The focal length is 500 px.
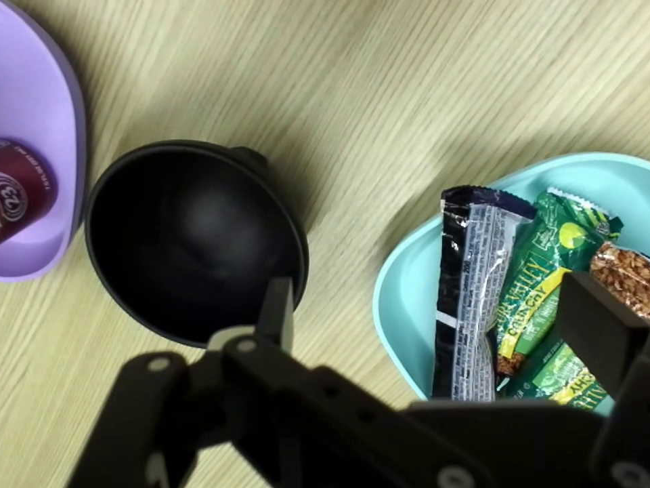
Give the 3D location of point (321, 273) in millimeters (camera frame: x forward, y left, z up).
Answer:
(324, 2, -19)

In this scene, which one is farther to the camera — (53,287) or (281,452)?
(53,287)

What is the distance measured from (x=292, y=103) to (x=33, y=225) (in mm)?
199

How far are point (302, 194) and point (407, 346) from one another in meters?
0.122

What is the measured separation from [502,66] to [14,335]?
15.84 inches

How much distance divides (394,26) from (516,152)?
94 millimetres

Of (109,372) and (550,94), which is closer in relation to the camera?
(550,94)

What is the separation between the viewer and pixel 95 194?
252 millimetres

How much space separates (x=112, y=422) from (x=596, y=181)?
26.8 centimetres

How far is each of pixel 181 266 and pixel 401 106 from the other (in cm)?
16.6

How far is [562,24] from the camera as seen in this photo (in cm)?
24.1

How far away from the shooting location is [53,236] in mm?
335

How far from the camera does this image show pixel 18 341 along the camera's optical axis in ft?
1.314

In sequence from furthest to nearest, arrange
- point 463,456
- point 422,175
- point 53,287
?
point 53,287, point 422,175, point 463,456

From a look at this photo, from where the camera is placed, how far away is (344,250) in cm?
31.4

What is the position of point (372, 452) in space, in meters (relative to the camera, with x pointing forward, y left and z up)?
(0.077, -0.007, -0.032)

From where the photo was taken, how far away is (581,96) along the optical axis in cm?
25.2

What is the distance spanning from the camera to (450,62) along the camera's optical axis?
0.841 feet

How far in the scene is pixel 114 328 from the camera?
0.377 m

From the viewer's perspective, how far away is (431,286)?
31.4 centimetres

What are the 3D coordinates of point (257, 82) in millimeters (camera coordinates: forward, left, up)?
(278, 38, 90)

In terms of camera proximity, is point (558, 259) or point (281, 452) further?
point (558, 259)

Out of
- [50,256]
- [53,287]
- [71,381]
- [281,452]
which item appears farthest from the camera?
[71,381]
